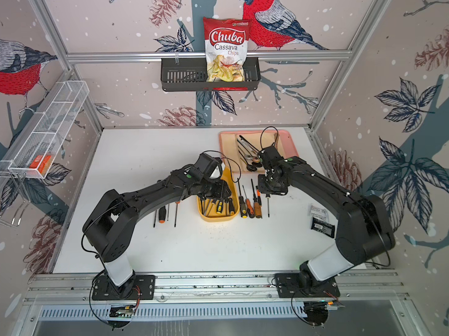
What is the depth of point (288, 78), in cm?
108.6
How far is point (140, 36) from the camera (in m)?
0.915
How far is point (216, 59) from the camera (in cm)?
85.7
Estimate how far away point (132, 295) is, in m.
0.728
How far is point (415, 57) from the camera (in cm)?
68.8
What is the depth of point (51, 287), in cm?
76.2
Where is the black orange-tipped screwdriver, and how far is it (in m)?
(162, 212), 0.895 m
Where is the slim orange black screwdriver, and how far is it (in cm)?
(249, 208), 91.2 cm
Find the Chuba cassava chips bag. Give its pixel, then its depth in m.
(226, 41), 0.830 m
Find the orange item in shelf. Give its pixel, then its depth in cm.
(41, 163), 65.2 cm
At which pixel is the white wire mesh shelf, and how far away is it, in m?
(32, 158), 0.714 m
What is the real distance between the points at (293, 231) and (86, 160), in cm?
101.1
